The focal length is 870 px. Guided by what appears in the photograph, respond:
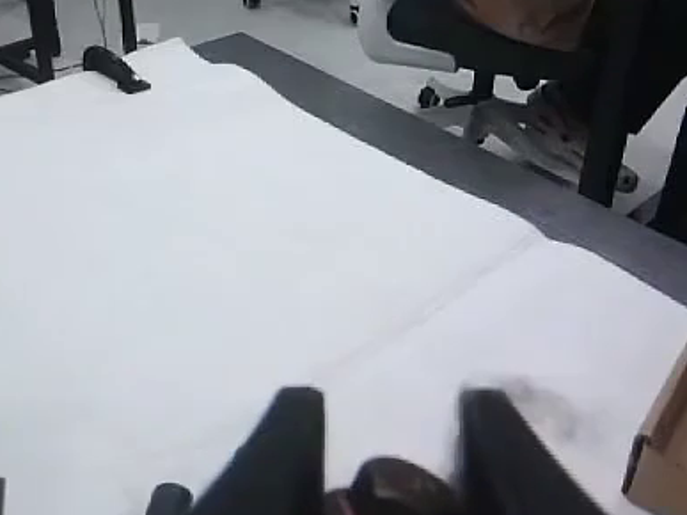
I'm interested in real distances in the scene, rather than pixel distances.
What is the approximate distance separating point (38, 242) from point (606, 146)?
1.14 metres

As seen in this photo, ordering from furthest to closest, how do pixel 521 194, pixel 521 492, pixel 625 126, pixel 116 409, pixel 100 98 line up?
pixel 625 126 → pixel 100 98 → pixel 521 194 → pixel 116 409 → pixel 521 492

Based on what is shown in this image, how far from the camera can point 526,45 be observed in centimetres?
162.4

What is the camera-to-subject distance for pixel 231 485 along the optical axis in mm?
91

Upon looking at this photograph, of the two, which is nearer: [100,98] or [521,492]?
[521,492]

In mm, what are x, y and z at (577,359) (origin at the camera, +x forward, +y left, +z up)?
(482, -131, -57)

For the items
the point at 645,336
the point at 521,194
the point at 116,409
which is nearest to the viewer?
the point at 116,409

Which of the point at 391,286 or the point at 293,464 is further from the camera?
the point at 391,286

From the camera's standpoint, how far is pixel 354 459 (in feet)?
1.39

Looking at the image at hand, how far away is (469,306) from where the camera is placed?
0.52 metres

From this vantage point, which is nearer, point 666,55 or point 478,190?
point 478,190

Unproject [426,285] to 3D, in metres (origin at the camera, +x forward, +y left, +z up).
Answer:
(0.531, -0.051, -0.017)

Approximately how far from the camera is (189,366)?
0.47 m

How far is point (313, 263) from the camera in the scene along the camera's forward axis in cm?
54.4

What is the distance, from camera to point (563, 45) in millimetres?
1597

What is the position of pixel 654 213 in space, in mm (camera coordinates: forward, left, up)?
(1804, -657, 92)

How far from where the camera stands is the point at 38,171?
0.62 metres

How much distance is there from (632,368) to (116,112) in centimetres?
43.8

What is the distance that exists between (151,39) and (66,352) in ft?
7.20

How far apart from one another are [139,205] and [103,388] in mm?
170

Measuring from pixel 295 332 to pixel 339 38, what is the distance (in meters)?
2.22

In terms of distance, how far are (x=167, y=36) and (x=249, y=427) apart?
2288 mm

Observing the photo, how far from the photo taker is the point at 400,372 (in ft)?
1.54
